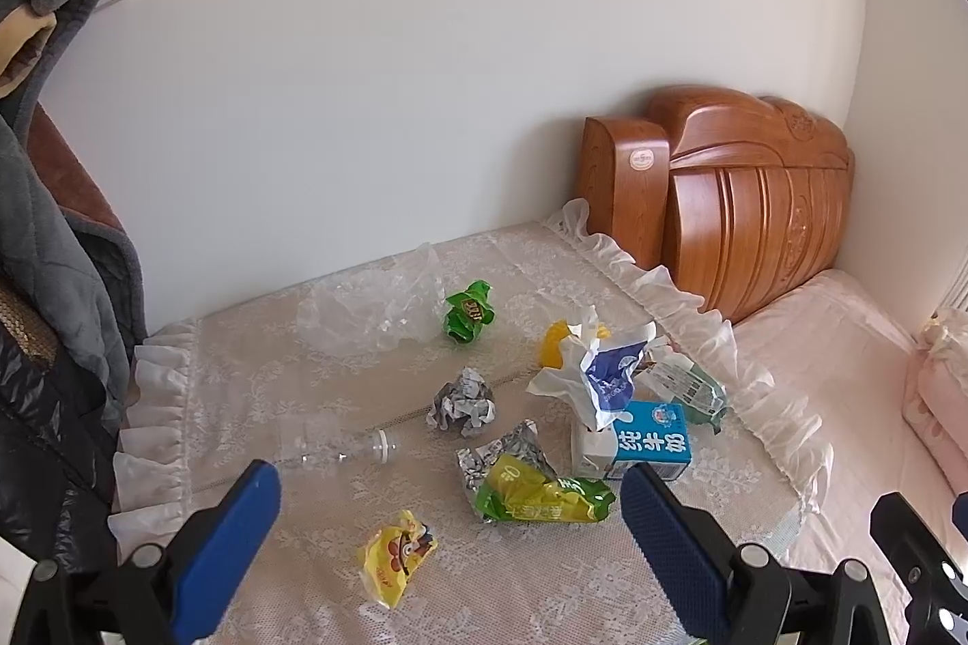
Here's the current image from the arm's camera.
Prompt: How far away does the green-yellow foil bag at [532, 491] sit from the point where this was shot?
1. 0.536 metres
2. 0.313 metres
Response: 2

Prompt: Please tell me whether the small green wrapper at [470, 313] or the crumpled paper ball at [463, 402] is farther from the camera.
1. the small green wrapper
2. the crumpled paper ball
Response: 1

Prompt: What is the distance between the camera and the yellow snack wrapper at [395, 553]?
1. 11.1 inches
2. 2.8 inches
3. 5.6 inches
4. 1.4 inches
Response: 1

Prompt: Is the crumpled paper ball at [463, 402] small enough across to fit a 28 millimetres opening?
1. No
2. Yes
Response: 1

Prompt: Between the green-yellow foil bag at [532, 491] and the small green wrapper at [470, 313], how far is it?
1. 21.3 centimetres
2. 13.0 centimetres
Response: 1

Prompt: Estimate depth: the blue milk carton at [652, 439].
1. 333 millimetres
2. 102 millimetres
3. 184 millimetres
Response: 1

